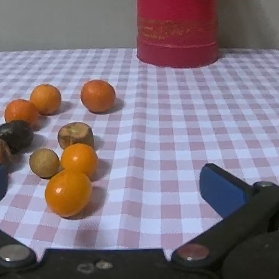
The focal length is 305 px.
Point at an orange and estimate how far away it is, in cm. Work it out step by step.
Location: (68, 193)
Opposite edges: (45, 189), (91, 198)
Apparent span = √((91 − 45)² + (198 − 189)²) = 47 px
Physical span ≈ 3.4 cm
Distance = focal length × physical span / apparent span = 305 × 3.4 / 47 = 22.1 cm
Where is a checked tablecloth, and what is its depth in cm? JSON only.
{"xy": [254, 111], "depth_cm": 34.5}
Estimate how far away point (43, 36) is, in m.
0.674
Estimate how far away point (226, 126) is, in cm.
31.9
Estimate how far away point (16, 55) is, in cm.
62.6
